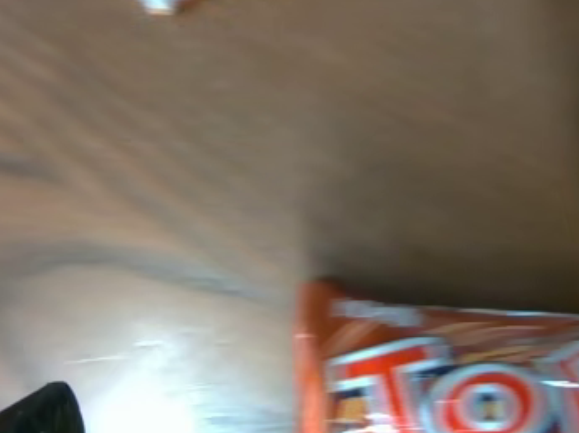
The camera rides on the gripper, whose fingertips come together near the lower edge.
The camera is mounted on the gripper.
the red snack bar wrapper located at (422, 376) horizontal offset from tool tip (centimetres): right: 2.3
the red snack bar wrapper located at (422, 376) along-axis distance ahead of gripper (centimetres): 4.9
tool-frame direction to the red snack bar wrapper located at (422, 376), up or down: down
